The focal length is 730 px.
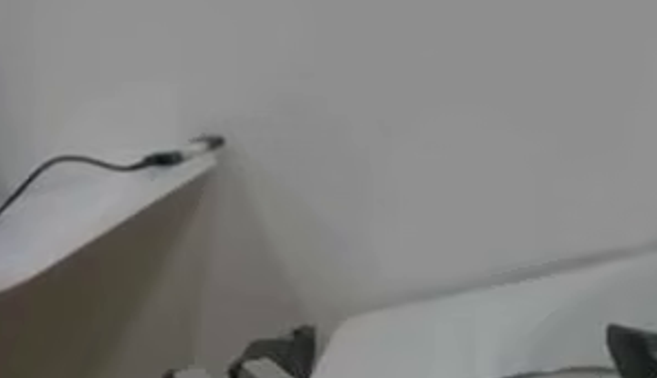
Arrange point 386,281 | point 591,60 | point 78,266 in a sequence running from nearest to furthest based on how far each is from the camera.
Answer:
point 591,60, point 386,281, point 78,266

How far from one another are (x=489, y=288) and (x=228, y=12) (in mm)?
382

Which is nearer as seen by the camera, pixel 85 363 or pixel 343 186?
pixel 343 186

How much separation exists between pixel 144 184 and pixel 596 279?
0.42m

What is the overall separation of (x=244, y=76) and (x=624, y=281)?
423 mm

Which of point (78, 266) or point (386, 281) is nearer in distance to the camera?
point (386, 281)

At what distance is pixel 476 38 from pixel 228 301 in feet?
1.30

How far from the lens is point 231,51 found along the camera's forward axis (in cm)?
75.2

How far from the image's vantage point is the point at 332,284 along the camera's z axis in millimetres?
794

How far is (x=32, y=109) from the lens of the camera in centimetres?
83.1

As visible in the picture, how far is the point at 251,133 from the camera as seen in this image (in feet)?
2.53

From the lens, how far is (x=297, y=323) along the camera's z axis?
81.9cm

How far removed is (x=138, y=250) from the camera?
842mm

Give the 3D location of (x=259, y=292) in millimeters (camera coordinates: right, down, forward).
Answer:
(-72, 114, 820)

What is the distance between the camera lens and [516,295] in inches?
26.91

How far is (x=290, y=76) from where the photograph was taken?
0.74m

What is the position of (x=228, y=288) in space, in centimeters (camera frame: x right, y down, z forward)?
(-10.6, 10.9, 82.8)

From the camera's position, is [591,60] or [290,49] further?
[290,49]

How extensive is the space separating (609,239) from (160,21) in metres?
0.51

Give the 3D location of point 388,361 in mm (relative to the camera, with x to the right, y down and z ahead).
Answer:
(54, 151, 643)

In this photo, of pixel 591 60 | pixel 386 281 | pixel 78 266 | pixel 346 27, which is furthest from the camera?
pixel 78 266

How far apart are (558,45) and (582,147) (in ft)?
0.33

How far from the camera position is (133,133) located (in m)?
0.81
